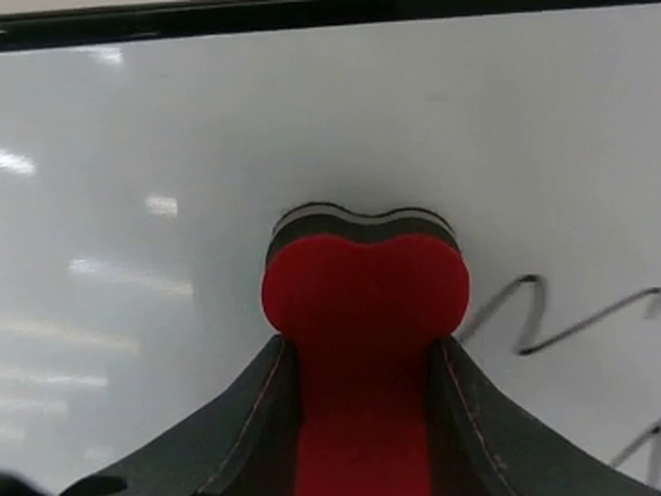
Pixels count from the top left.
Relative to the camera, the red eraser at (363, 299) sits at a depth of 13.3 centimetres.
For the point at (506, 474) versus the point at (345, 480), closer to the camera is the point at (506, 474).
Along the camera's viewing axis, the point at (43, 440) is 17.4 centimetres out.
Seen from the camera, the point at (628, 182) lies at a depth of 15.2 centimetres.
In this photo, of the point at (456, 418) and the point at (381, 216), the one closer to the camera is the point at (456, 418).
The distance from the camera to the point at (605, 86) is 14.3 centimetres.
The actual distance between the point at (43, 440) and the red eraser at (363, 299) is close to 9.4 centimetres.
